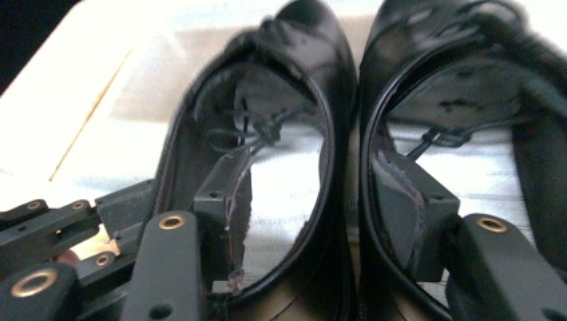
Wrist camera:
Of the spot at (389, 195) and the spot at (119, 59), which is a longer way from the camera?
spot at (119, 59)
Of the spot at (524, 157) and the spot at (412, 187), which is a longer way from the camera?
spot at (524, 157)
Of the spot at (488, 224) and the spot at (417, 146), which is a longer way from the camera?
spot at (417, 146)
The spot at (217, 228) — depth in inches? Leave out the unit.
3.0
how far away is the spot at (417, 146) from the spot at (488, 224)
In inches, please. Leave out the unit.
5.7
